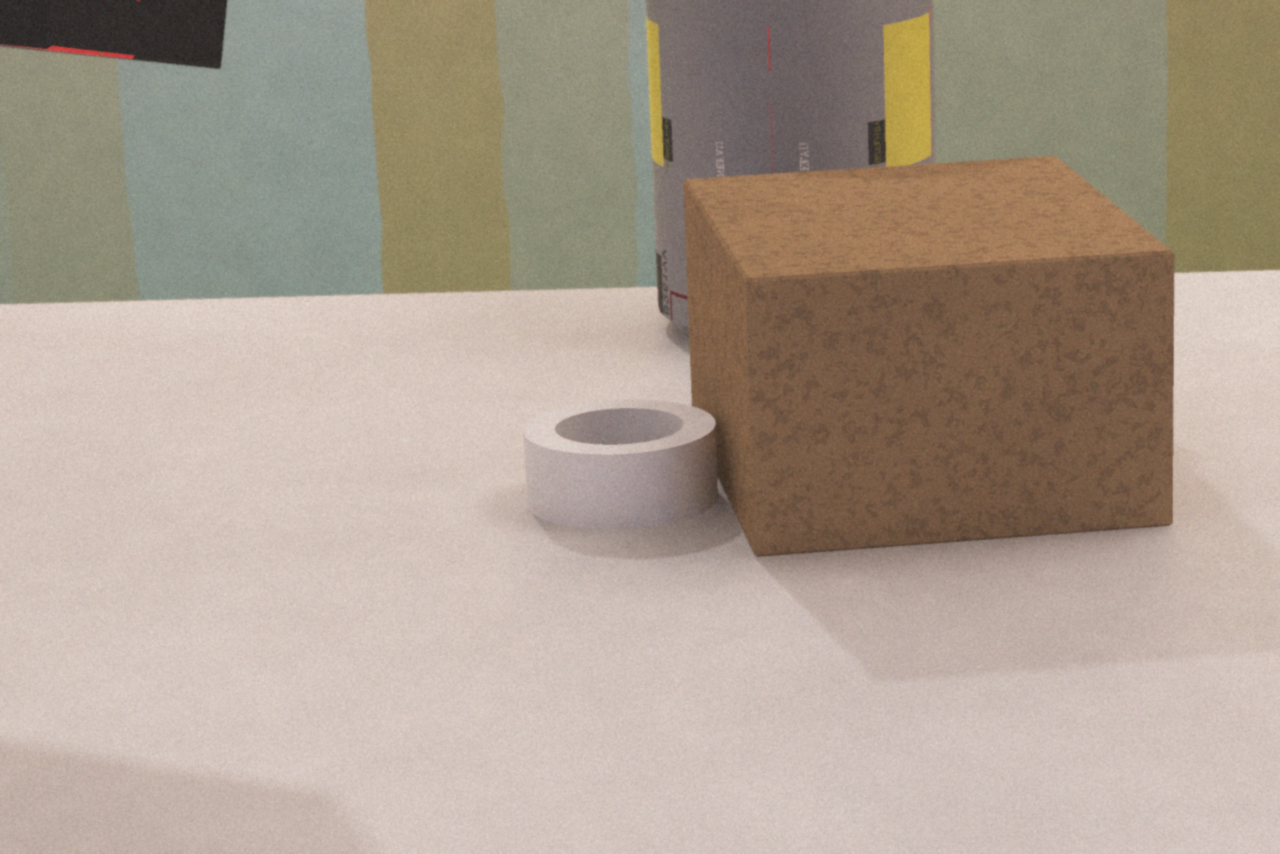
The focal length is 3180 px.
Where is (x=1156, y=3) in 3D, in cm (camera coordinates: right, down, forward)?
(62.7, -51.4, 385.5)

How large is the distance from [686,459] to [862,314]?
0.216 ft

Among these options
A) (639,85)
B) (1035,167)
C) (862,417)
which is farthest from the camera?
(639,85)

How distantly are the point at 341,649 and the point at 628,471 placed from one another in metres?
0.100

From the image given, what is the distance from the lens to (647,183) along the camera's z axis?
4.014 metres

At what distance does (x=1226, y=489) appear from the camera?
2.554 ft

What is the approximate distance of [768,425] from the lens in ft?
2.409

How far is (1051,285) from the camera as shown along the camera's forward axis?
733 mm

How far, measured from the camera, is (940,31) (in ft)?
12.808

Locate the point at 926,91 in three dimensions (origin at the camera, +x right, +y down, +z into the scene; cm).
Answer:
(8.3, -9.7, 91.5)

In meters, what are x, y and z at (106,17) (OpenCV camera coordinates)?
(-0.116, -0.089, 0.688)

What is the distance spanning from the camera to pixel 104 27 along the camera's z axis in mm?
688

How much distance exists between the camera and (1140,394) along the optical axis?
742 mm

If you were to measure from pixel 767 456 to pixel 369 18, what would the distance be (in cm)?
333.3

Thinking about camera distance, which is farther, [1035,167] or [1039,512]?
[1035,167]

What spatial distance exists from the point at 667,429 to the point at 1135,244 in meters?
0.129

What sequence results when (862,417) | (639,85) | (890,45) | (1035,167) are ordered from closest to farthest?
1. (862,417)
2. (1035,167)
3. (890,45)
4. (639,85)

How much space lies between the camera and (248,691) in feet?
2.207

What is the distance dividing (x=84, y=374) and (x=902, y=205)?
268mm

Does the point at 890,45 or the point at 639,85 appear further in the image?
the point at 639,85

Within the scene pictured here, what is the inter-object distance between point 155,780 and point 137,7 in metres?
0.177

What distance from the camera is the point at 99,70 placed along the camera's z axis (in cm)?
408.0
